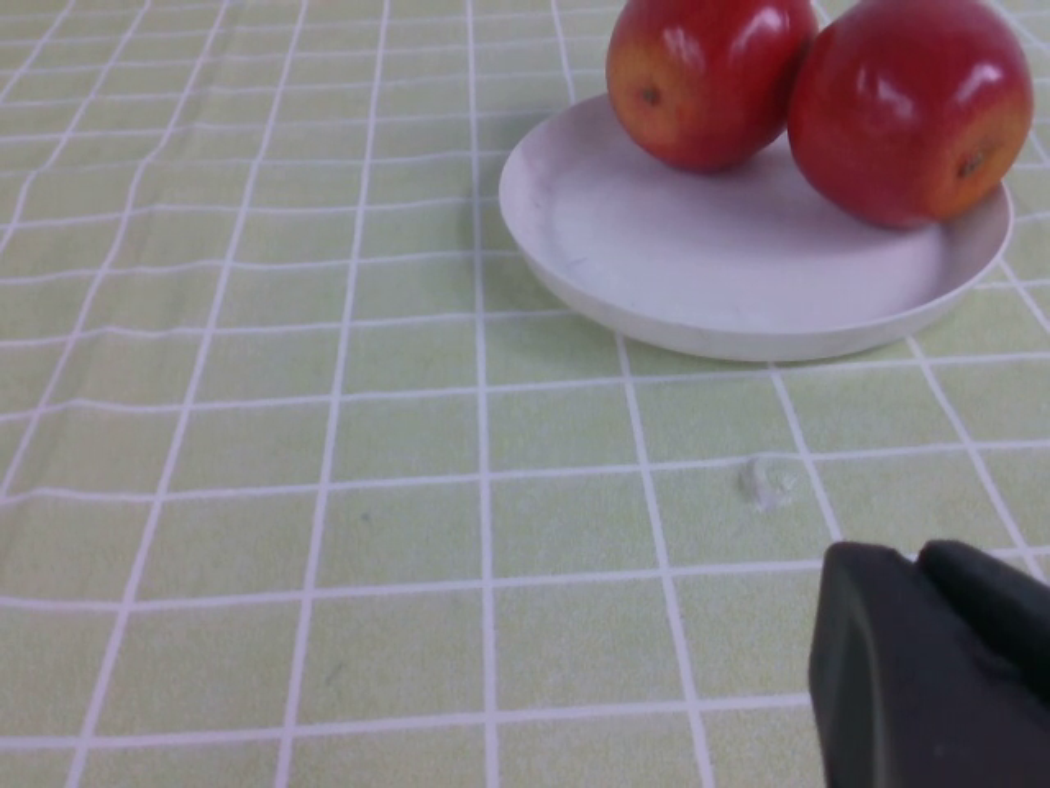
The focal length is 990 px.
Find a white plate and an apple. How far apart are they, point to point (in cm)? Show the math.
White plate: at (739, 266), depth ≈ 36.6 cm
Apple: at (701, 73), depth ≈ 36.5 cm
Difference across the image ≈ 7.2 cm
Depth difference = 36.6 - 36.5 = 0.1 cm
Distance = √(difference across the image² + depth difference²) = √(7.2² + 0.1²) = 7.2 cm
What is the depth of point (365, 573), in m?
0.271
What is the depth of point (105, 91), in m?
0.511
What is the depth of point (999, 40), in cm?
32.6
